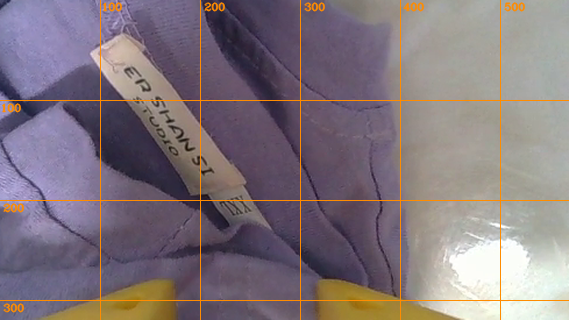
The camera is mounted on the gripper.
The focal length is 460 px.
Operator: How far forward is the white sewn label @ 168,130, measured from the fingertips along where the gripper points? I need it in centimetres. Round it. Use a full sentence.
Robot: To be level with the white sewn label @ 168,130, the gripper must still advance 2 cm.
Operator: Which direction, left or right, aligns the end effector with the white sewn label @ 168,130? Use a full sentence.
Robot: For alignment with the white sewn label @ 168,130, the direction of travel is left.
